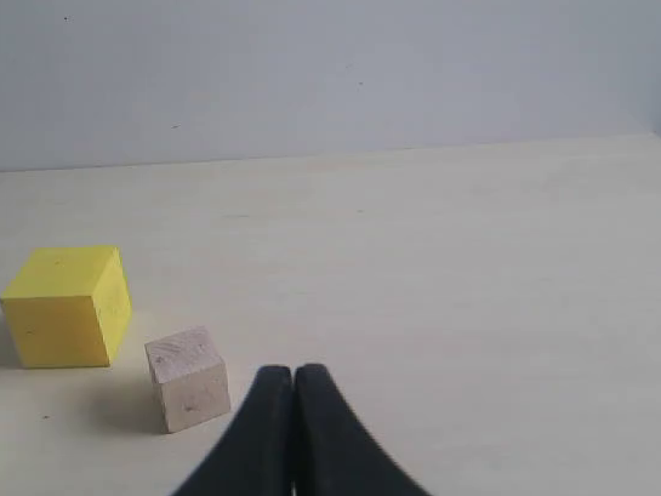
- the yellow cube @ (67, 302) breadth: 8.4 cm
